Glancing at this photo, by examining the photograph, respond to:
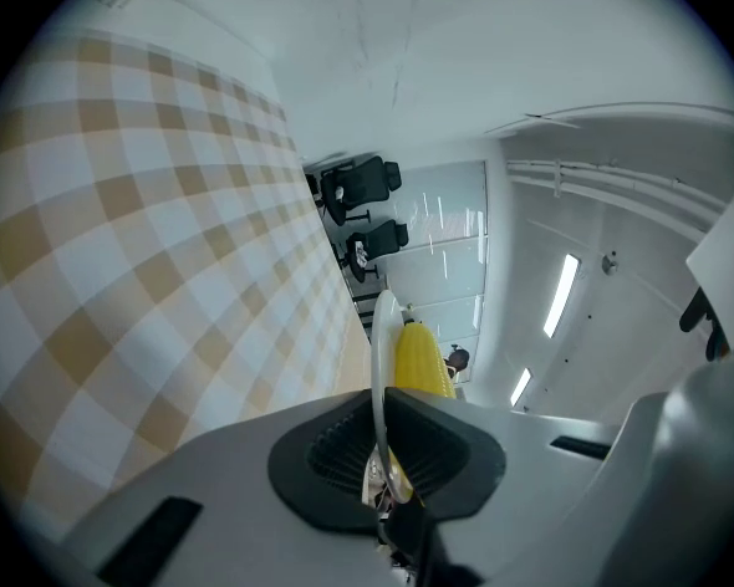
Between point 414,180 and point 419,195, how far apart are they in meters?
0.175

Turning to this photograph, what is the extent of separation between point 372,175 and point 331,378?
6.194ft

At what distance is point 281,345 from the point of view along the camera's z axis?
227 mm

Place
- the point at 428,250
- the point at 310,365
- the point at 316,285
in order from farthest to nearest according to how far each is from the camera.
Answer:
the point at 428,250 > the point at 316,285 > the point at 310,365

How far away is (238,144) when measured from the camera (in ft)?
0.586

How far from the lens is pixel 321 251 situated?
0.405 meters

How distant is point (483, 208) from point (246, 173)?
2.497 metres

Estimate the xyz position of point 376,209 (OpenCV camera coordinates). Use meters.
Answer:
(0.101, -0.954, 2.026)

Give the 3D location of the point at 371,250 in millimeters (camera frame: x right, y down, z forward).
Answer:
(49, -500, 2147)

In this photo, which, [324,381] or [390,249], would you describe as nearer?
[324,381]

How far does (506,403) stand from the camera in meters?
2.939

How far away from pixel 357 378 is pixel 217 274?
414mm

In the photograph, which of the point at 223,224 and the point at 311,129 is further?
the point at 311,129

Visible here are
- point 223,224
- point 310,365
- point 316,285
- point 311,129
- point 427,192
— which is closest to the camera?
point 223,224

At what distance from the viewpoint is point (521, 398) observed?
2.463 metres

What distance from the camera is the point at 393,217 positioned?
2.065 m

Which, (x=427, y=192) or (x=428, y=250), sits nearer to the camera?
(x=427, y=192)

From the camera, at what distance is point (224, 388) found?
0.135 m

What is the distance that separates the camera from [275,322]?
225mm

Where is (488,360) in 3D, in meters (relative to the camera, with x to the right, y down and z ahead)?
(2.429, 1.338, 3.225)

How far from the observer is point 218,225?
0.159 meters

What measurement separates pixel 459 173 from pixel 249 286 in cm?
237.7

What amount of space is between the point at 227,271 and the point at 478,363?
4.188 metres
